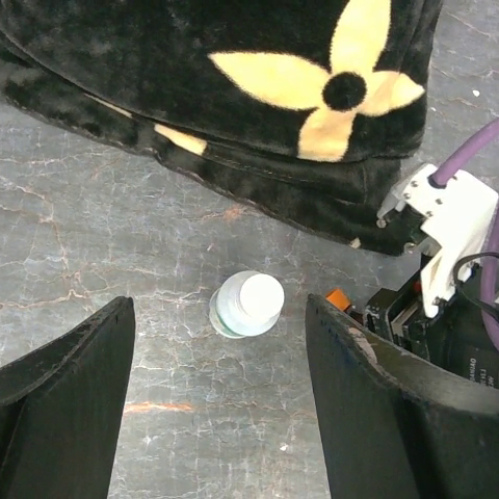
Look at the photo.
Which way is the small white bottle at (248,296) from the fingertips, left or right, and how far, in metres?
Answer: 0.018 metres right
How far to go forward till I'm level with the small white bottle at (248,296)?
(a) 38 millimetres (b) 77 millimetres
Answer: b
